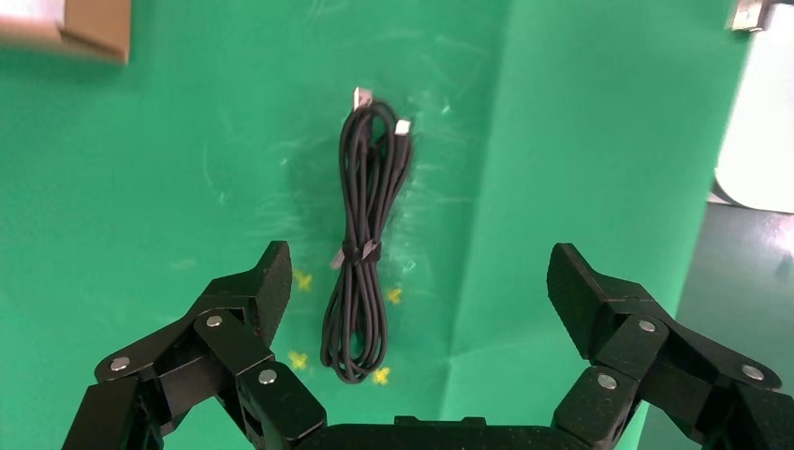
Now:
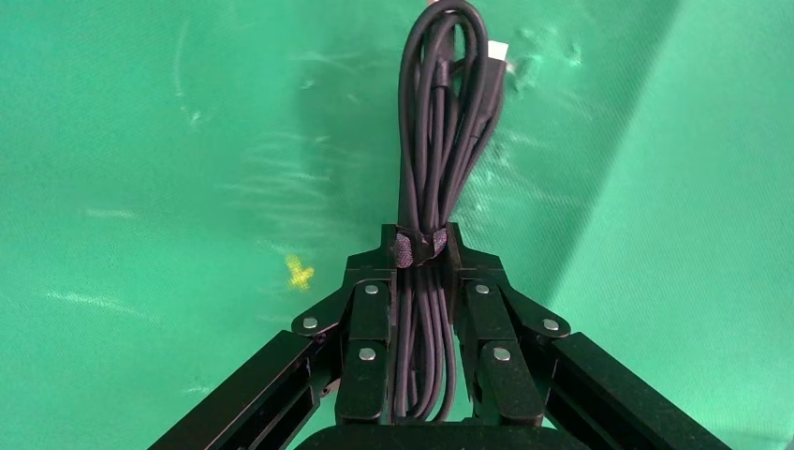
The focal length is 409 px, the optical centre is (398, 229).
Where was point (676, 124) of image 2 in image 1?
[513, 170]
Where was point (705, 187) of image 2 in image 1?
[547, 208]
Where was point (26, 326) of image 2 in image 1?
hidden
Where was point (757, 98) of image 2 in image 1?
[566, 143]
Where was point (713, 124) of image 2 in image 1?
[540, 165]
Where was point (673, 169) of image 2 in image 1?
[520, 201]
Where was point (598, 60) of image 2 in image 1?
[447, 140]
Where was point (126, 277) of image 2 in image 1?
hidden
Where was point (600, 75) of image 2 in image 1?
[451, 150]
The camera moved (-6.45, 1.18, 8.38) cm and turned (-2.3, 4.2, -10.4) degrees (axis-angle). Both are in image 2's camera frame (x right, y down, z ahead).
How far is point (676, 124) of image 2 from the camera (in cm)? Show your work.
Match in image 1: (513, 170)
Lens distortion: small
With the camera's turn undone = (513, 170) rotated by (2.3, -4.2, 10.4) degrees = (492, 173)
Disparity in x = 492 - 676 = -184 px
Pixels from centre = 492 - 398 = 94 px
Depth = (focal length · move right - pixels from centre · move ahead) / disparity = (409 · (-6.45) - 94 · 8.38) / (-184) = (-2638.05 - 787.72) / (-184) = -3425.77 / (-184) = 18.6 cm
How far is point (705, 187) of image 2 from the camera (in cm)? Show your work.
Match in image 1: (547, 208)
Lens distortion: small
With the camera's turn undone = (547, 208) rotated by (2.3, -4.2, 10.4) degrees = (517, 216)
Disparity in x = 517 - 705 = -188 px
Pixels from centre = 517 - 398 = 119 px
Depth = (focal length · move right - pixels from centre · move ahead) / disparity = (409 · (-6.45) - 119 · 8.38) / (-188) = (-2638.05 - 997.22) / (-188) = -3635.27 / (-188) = 19.3 cm
